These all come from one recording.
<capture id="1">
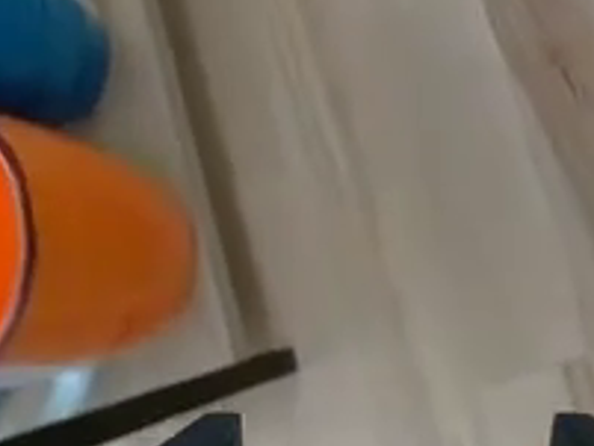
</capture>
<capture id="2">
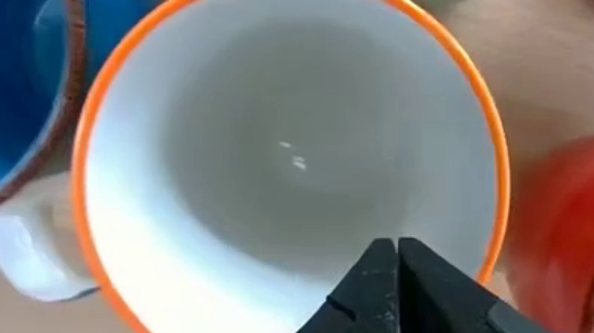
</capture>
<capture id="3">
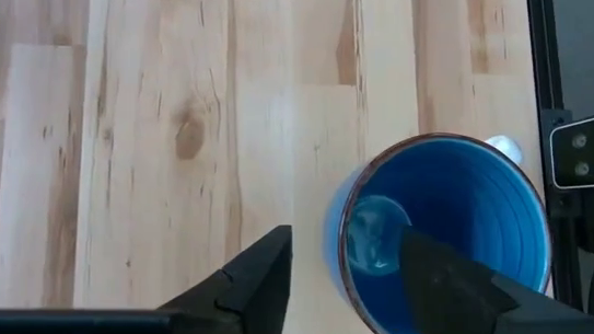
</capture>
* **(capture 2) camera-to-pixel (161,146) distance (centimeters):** 12.0
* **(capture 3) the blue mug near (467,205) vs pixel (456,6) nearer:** blue mug near (467,205)
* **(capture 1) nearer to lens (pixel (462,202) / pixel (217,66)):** pixel (462,202)
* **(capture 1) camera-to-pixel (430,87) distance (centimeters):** 37.1
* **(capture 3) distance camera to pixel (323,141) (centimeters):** 24.0
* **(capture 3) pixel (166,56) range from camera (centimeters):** 24.1
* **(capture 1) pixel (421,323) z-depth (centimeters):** 36.5
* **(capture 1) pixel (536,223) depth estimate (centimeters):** 34.6
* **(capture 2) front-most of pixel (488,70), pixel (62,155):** pixel (62,155)
